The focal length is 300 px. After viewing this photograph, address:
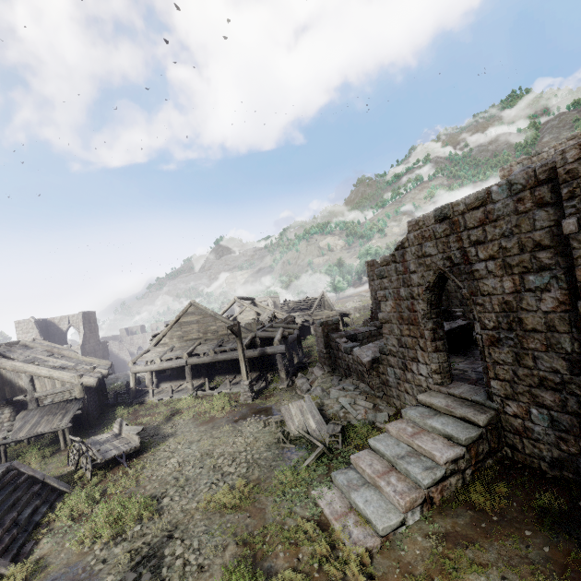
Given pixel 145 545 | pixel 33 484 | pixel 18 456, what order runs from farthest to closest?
pixel 18 456 → pixel 33 484 → pixel 145 545

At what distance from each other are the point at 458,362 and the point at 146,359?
20.1 metres

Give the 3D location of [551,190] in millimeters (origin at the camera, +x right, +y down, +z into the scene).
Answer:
(5638, -2155, 6429)

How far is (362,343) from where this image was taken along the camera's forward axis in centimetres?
1933

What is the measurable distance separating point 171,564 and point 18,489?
22.7 ft

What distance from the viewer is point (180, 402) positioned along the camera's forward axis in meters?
18.9

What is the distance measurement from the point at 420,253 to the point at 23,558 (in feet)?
48.1

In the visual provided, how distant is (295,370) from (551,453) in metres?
15.7

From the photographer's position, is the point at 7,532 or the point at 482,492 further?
the point at 7,532

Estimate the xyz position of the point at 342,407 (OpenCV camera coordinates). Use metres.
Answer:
(2.38, 5.36, 13.47)

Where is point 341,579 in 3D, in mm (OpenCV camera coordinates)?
(1085, 6157, 6228)

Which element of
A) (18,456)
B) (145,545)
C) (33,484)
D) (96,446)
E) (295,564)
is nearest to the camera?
(295,564)

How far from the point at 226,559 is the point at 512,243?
1025 centimetres

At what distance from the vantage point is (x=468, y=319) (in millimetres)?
20232

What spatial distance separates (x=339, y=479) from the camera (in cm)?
865

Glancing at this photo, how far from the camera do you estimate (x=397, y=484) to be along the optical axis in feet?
25.1

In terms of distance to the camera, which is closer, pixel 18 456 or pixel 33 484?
pixel 33 484

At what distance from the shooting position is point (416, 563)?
6221 millimetres

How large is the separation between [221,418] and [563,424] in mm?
13799

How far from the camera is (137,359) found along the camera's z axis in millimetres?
21902

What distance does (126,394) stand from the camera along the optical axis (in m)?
23.3

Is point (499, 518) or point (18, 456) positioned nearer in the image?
point (499, 518)

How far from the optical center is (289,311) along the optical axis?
51.2m
